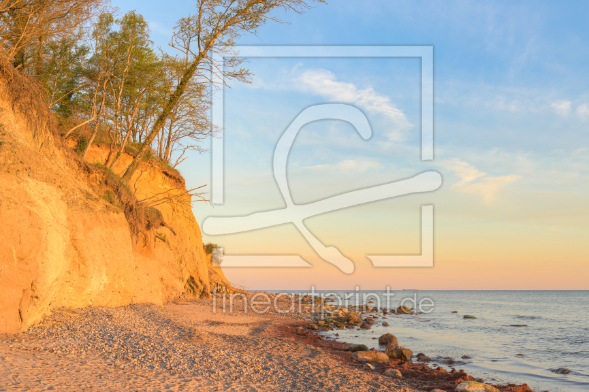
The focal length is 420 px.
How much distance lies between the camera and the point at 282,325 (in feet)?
82.6

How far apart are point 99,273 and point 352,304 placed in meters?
41.8

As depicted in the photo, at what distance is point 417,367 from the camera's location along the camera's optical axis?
15.3 meters

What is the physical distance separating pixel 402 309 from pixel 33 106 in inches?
1554

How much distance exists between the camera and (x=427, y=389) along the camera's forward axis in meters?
12.0

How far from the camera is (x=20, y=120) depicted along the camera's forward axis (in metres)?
14.7

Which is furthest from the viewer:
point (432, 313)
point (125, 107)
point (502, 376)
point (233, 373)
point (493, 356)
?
point (432, 313)

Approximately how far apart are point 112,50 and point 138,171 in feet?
27.0

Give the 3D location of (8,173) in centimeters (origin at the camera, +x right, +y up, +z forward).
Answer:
(-787, 65, 1221)

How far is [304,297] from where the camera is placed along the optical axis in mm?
69051

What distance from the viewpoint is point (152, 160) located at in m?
29.1

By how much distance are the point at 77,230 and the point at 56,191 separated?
2766 mm

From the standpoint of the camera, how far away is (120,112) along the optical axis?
24.6 meters

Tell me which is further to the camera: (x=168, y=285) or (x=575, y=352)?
(x=168, y=285)

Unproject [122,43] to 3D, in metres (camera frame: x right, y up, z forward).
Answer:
(-8.99, 8.10, 22.66)

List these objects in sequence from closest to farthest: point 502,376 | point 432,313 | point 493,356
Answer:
point 502,376, point 493,356, point 432,313

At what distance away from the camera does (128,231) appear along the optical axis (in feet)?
70.1

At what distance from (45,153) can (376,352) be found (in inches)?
572

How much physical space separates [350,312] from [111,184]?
23.5 metres

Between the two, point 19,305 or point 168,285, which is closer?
point 19,305

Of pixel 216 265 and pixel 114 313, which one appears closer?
pixel 114 313

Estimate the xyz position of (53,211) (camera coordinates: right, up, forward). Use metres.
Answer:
(-7.41, -0.47, 13.60)

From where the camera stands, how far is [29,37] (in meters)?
16.6
